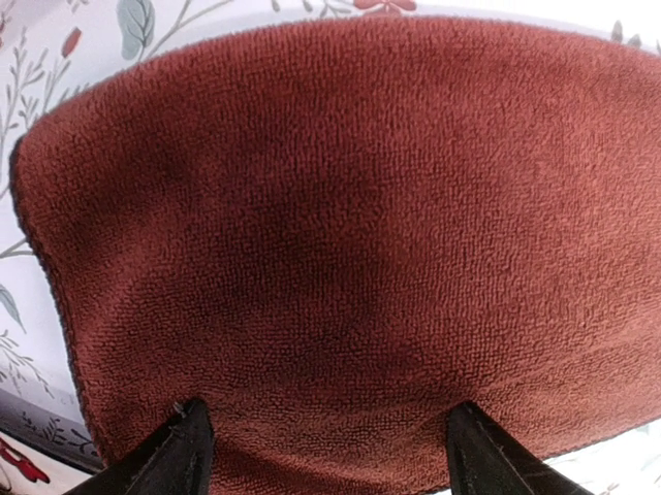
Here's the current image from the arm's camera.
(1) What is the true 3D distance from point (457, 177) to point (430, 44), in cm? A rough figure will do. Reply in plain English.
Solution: roughly 3 cm
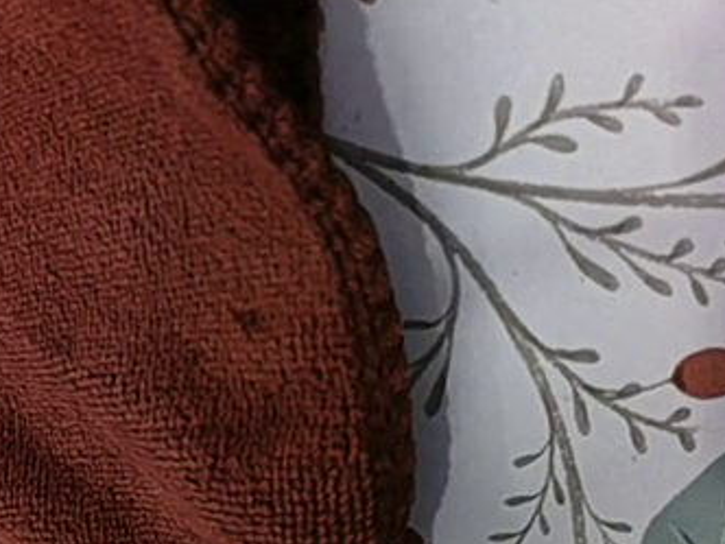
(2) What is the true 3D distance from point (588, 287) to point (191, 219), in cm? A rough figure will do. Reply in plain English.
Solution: roughly 5 cm
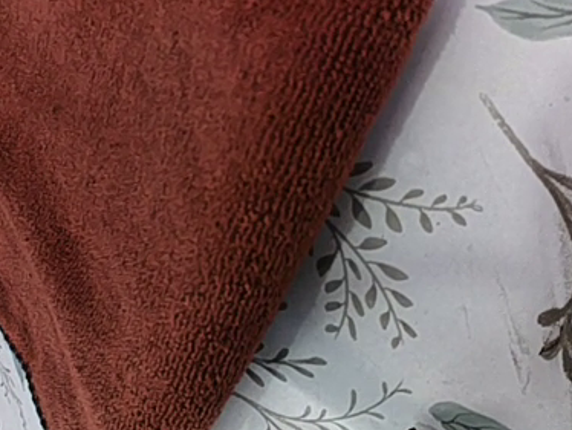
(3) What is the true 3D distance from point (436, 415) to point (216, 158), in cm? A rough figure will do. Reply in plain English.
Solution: roughly 7 cm
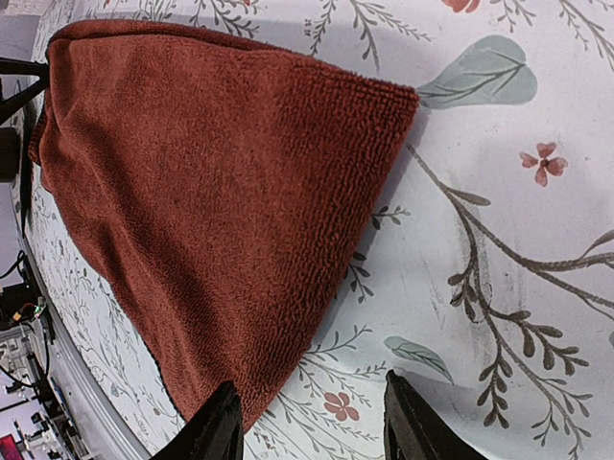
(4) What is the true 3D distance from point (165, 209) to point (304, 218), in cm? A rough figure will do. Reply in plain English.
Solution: roughly 7 cm
